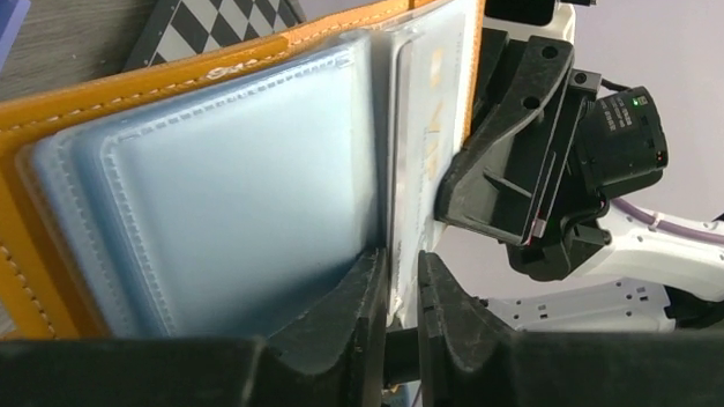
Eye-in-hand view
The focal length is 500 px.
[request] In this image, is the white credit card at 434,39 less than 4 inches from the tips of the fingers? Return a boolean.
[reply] true
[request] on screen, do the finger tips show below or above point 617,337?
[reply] above
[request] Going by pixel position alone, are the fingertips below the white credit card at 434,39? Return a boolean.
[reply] true
